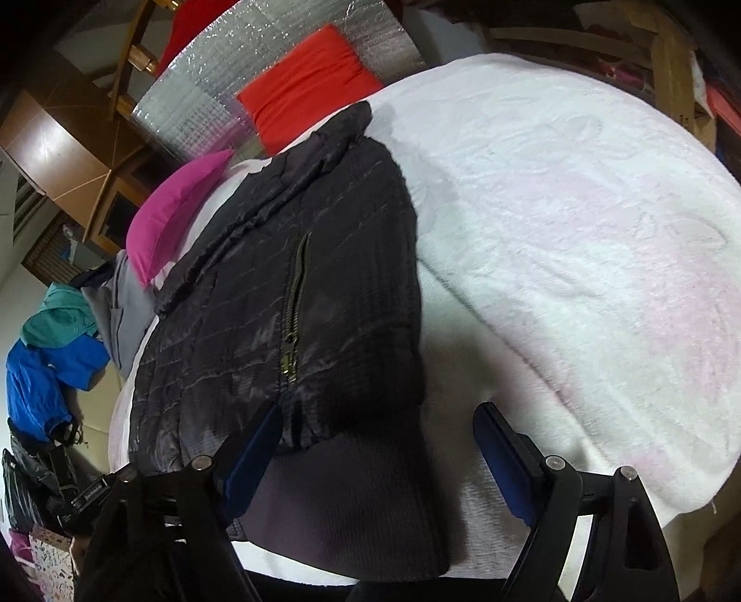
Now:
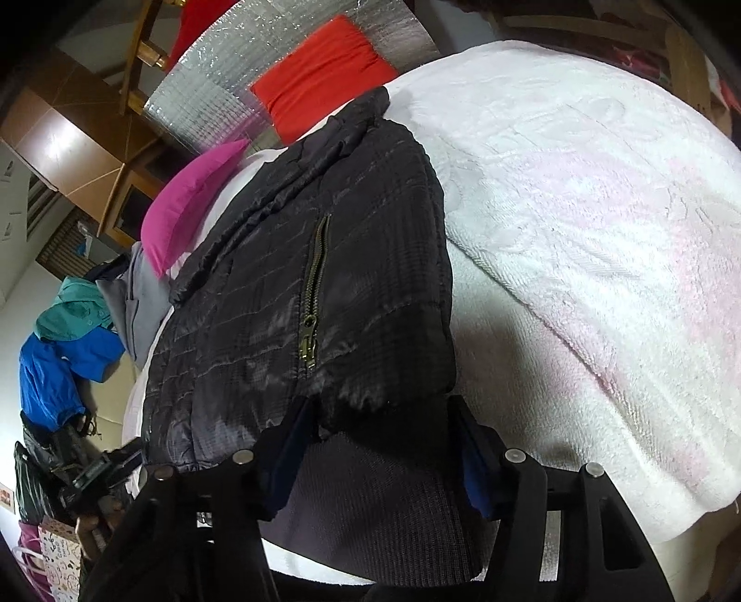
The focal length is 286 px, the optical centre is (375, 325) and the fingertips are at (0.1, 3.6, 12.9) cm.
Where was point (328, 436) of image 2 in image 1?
[309, 445]
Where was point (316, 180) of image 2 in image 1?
[298, 196]
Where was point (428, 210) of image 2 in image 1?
[400, 235]
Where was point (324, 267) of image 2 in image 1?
[304, 286]
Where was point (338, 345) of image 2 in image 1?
[317, 362]
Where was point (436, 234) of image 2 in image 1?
[407, 258]
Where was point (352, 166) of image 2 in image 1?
[332, 185]
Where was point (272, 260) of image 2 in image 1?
[255, 276]
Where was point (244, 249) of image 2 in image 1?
[228, 263]
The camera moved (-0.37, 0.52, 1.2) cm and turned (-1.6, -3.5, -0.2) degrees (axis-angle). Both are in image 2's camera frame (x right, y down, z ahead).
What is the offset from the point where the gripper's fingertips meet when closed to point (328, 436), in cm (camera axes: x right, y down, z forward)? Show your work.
Same point in image 1: (309, 445)
Lens distortion: small
With the camera's turn undone = (309, 445) rotated by (1.6, 3.5, 0.2) degrees = (327, 434)
Parallax in y = 434 − 436 = -2 px, too small to triangulate
Depth ≈ 12.0 cm
Right of the camera ≈ -2.1 cm
Down from the camera ≈ 5.0 cm
Offset = (right, down, depth) − fingertips = (-2.1, 5.0, 12.0) − (0.1, 3.6, 12.9) = (-2.2, 1.4, -0.9) cm
If I closed now, would that point be between the fingertips? maybe
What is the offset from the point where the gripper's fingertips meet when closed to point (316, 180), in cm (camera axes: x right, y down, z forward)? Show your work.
Same point in image 1: (298, 196)
Lens distortion: too large to triangulate
Depth ≈ 26.8 cm
Right of the camera ≈ -6.2 cm
Down from the camera ≈ -15.2 cm
Offset = (right, down, depth) − fingertips = (-6.2, -15.2, 26.8) − (0.1, 3.6, 12.9) = (-6.3, -18.8, 13.9) cm
If I closed now, would that point be between the fingertips? no
